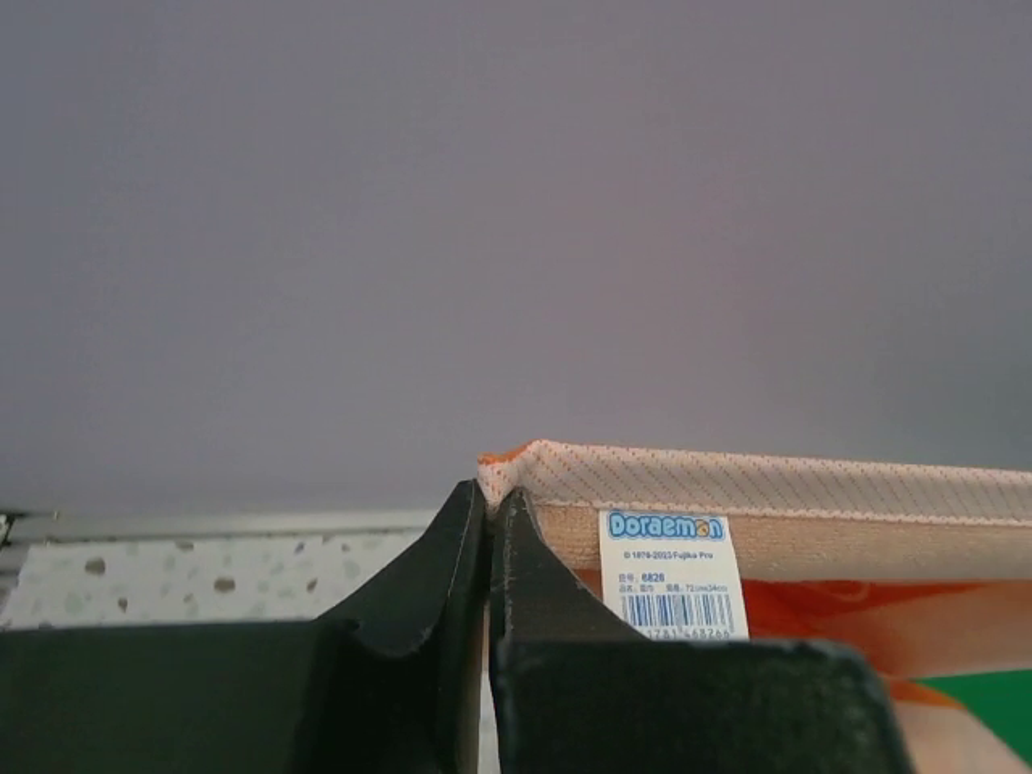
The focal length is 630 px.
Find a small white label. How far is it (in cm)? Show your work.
Location: (671, 581)
Endpoints: (602, 574), (737, 574)
Apparent size = 737 − 602 = 135 px
True size ≈ 3.3 cm
Depth = focal length × true size / apparent size = 630 × 3.3 / 135 = 15.4 cm
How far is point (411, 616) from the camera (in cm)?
7.4
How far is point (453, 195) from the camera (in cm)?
39.7
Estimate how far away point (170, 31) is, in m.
0.307
